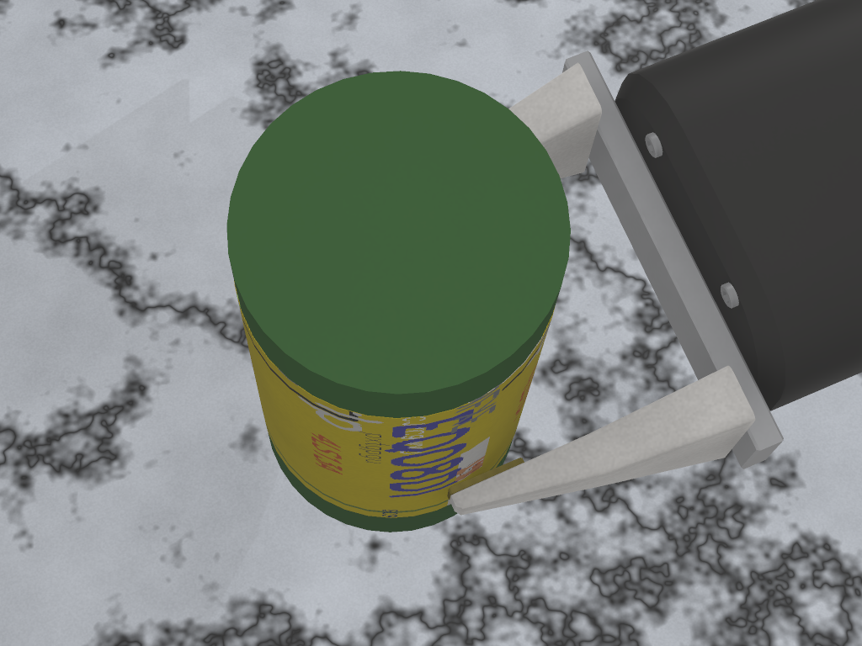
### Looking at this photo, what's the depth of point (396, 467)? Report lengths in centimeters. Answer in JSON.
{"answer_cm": 33.0}

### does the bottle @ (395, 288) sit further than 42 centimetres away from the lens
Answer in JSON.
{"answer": false}

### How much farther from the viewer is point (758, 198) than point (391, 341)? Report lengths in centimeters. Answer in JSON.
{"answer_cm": 6.9}

